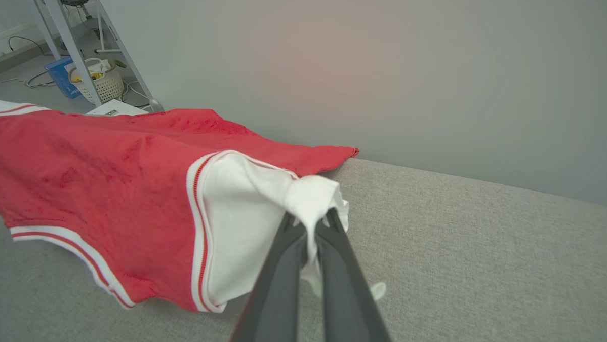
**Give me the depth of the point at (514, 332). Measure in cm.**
18.4 cm

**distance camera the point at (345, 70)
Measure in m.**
0.444 m

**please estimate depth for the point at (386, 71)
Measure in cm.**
41.5 cm

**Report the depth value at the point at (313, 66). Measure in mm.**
466 mm

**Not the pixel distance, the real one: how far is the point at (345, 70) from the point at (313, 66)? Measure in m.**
0.062 m

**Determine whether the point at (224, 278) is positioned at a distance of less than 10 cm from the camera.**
no

